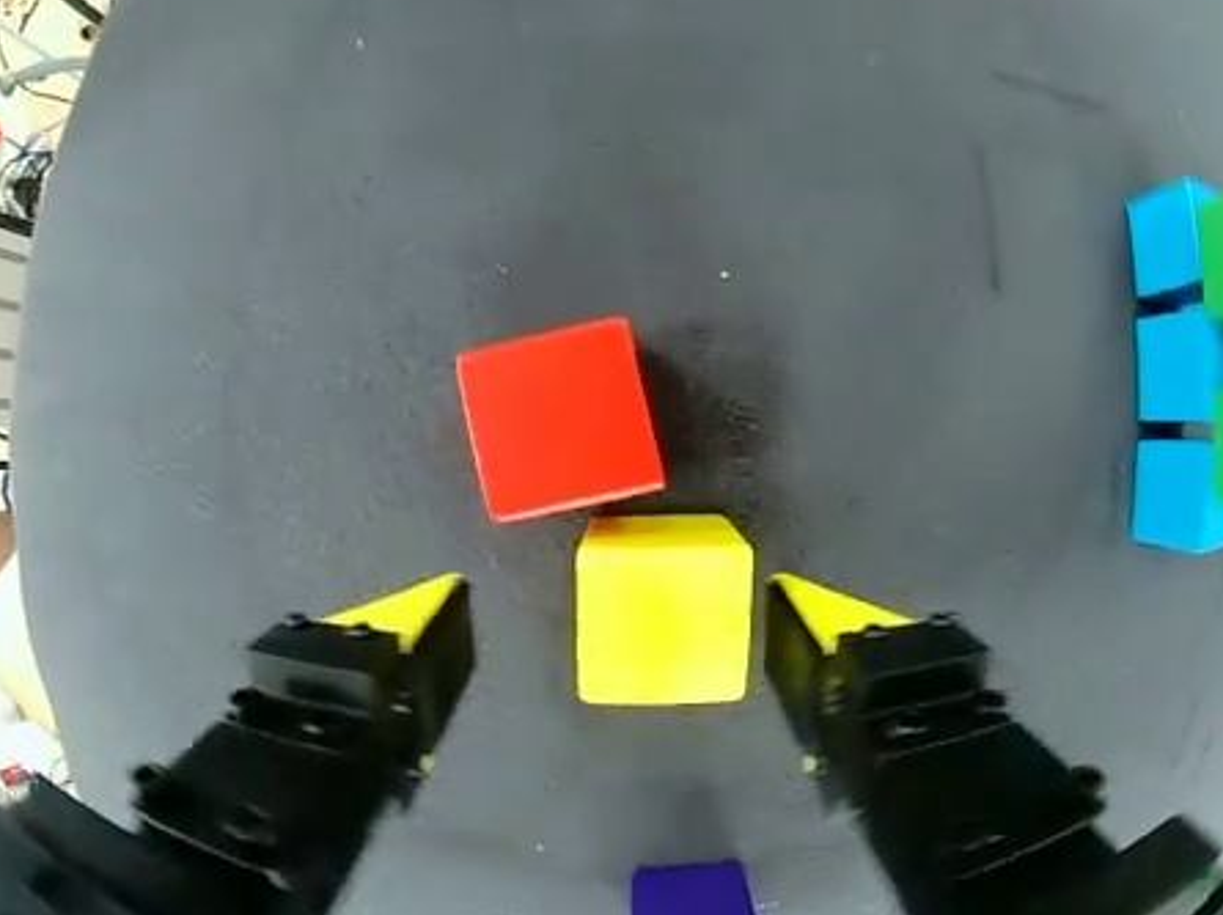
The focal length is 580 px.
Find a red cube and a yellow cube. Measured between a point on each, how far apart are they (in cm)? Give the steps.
Red cube: pixel (562, 416), depth ~ 9.3 cm
Yellow cube: pixel (663, 608), depth ~ 9.0 cm
Gap in the image plane ~ 3.6 cm
Depth gap = 9.3 - 9.0 = 0.3 cm
Straight-line distance = sqrt(gap in the image plane**2 + depth gap**2) = sqrt(3.6**2 + 0.3**2) = 3.6 cm
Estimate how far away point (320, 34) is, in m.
0.131
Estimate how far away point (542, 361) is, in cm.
9.4
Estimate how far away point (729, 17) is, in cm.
13.0
